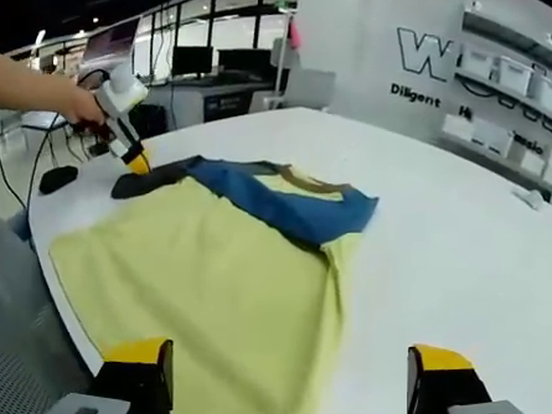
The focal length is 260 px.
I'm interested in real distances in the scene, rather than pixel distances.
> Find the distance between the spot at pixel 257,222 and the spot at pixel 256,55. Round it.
3.47 m
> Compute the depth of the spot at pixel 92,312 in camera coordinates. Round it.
0.19 m
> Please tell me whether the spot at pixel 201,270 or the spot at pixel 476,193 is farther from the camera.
the spot at pixel 476,193
